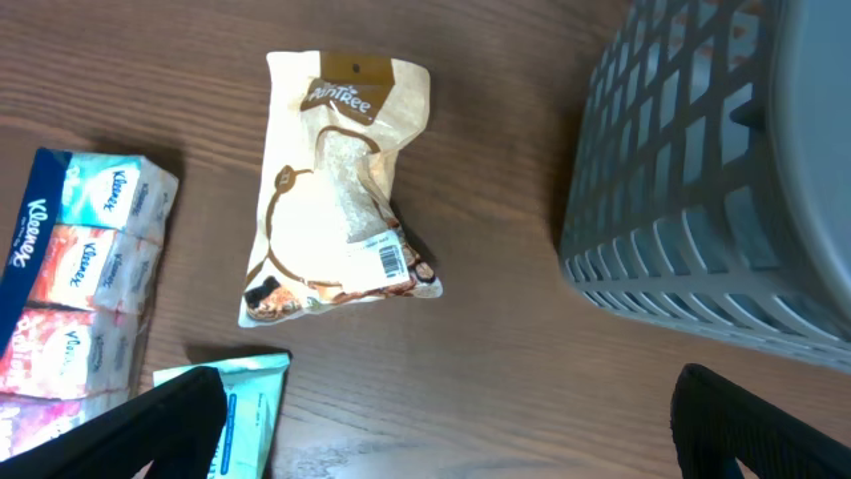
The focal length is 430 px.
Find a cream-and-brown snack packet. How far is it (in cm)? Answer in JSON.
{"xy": [335, 258], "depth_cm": 32.2}
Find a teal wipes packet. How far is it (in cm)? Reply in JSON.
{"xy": [253, 374], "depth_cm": 31.1}
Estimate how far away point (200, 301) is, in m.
0.337
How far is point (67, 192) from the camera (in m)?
0.284
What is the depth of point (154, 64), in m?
0.368
